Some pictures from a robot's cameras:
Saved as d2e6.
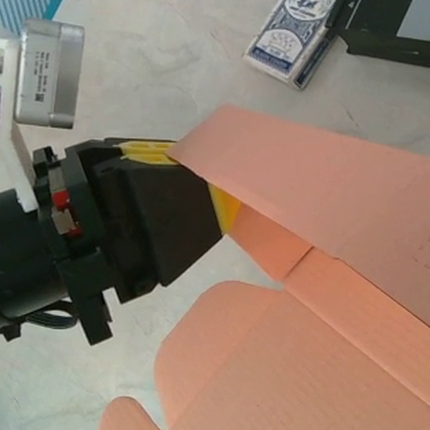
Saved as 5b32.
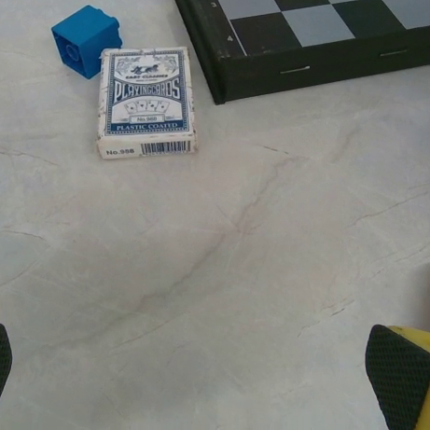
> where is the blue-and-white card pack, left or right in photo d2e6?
right
